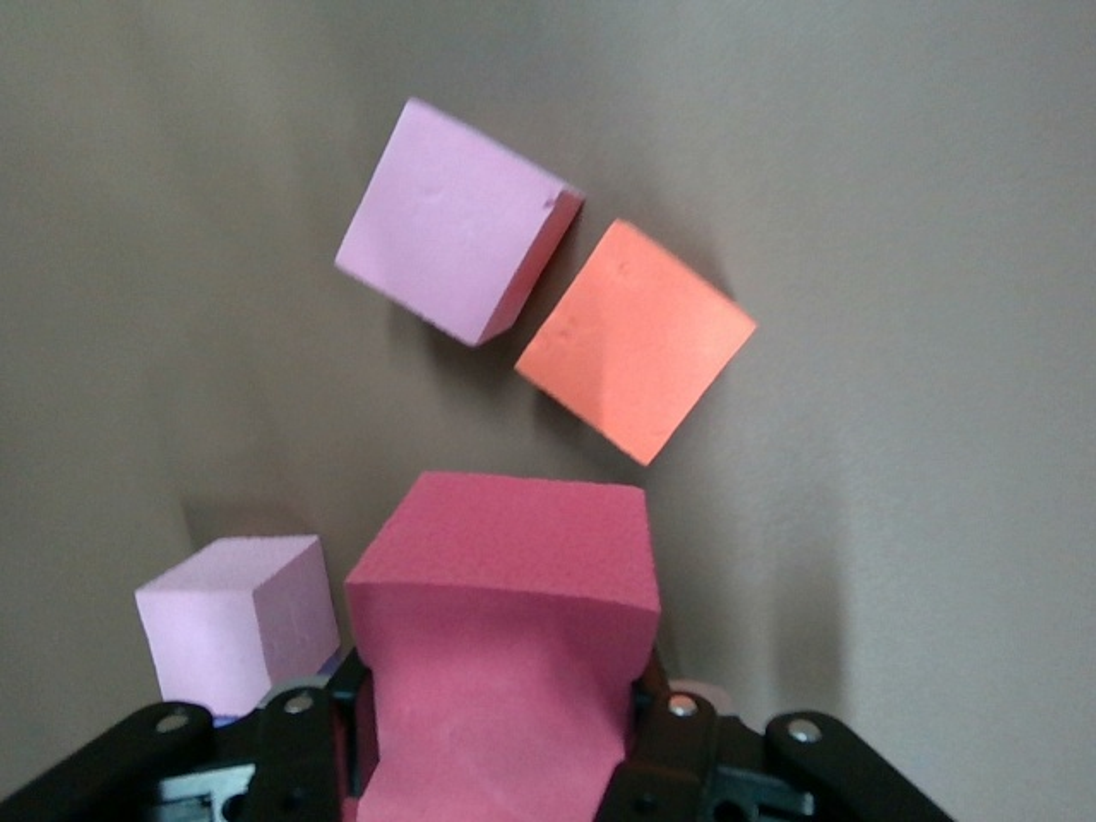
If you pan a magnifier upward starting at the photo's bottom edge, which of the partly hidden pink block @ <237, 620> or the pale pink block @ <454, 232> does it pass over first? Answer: The partly hidden pink block
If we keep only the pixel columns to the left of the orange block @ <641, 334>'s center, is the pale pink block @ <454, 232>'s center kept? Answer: Yes
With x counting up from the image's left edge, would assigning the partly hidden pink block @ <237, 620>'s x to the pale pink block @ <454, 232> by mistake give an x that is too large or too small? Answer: Too small
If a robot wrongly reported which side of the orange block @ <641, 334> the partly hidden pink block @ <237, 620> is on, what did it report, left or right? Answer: Right
